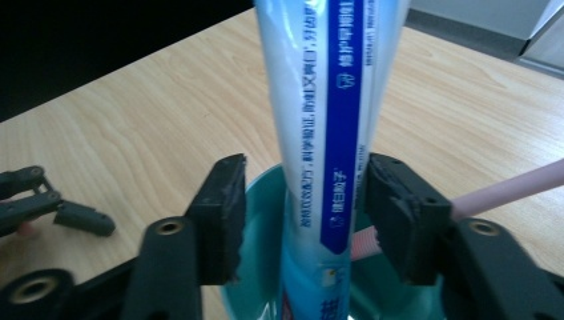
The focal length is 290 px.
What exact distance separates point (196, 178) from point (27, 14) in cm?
42.5

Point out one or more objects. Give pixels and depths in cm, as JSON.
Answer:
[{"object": "pink toothbrush", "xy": [512, 187], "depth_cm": 7.9}, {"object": "upright toothpaste tube", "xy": [326, 120], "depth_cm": 9.0}]

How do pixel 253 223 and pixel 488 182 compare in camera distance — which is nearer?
pixel 253 223

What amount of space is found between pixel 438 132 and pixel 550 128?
9.4 cm

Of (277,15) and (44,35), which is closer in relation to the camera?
(277,15)

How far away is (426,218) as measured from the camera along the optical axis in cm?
6.8

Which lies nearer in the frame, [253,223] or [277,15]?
[277,15]

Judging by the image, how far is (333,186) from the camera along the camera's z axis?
96 millimetres

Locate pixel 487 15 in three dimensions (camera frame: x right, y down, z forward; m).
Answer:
(0.909, -0.636, 1.266)

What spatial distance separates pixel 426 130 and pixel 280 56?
0.227m

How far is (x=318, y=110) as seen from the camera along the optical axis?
0.293ft

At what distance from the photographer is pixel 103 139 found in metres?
0.312

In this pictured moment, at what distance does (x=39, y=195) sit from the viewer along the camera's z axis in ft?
0.663

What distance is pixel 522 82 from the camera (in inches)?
11.71

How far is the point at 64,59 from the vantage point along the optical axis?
498mm

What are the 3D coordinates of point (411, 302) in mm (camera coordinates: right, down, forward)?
(58, 63, 128)

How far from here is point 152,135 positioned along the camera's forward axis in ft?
1.007

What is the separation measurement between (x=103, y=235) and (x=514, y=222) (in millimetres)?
312
